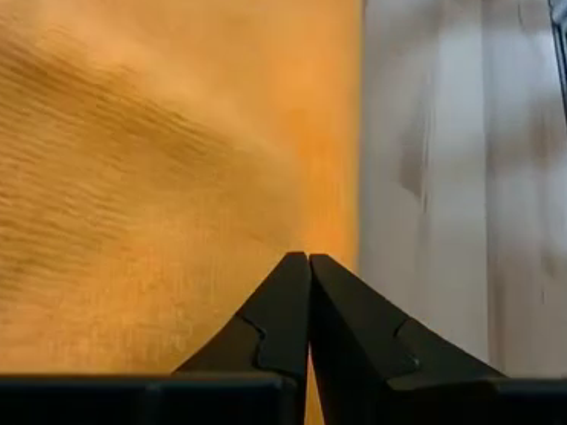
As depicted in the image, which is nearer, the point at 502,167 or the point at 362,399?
the point at 362,399

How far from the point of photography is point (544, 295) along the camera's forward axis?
0.206 metres

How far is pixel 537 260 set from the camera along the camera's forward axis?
211 millimetres

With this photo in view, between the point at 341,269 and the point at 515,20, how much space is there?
25.6 cm

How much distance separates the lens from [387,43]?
18.6cm

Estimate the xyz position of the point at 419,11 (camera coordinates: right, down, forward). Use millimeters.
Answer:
(58, -86, 210)

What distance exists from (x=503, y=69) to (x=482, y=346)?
0.493 ft

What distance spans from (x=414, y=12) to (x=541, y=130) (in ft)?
0.336

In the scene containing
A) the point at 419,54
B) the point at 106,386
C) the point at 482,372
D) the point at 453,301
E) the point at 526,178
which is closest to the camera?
the point at 106,386

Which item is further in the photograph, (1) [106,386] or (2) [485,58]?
(2) [485,58]

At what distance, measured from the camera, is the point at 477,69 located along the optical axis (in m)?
0.230

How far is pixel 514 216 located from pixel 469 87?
5.9 cm

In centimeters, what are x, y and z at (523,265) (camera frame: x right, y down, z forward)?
(9.7, 2.1, 20.2)

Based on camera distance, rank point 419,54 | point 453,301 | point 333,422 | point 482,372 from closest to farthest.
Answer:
point 482,372
point 333,422
point 453,301
point 419,54

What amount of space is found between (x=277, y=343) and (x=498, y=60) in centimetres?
23.3

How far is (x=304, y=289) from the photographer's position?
0.085m

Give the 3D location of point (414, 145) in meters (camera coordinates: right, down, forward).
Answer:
(0.047, -0.024, 0.177)

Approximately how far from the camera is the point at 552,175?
0.250 m

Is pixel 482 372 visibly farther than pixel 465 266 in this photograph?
No

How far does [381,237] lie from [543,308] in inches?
3.80

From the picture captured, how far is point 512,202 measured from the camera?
0.213 metres

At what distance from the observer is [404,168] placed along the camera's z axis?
0.553 feet

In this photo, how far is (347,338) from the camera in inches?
2.86
